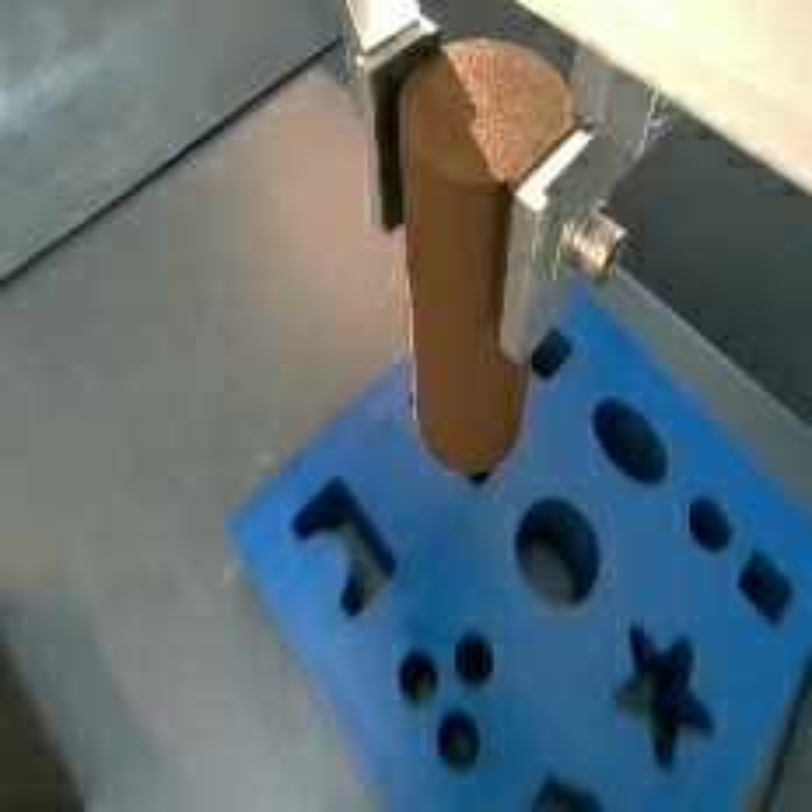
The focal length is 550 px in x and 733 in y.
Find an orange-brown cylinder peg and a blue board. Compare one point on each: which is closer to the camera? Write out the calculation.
Orange-brown cylinder peg: at (474, 117), depth ≈ 11.8 cm
Blue board: at (624, 614), depth ≈ 26.4 cm
Compare the depths: 11.8 < 26.4
Closer to the camera: orange-brown cylinder peg
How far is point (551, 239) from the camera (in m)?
0.109
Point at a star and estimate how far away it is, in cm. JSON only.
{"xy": [659, 687], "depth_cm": 28.3}
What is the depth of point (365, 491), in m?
0.284
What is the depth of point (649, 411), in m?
0.312
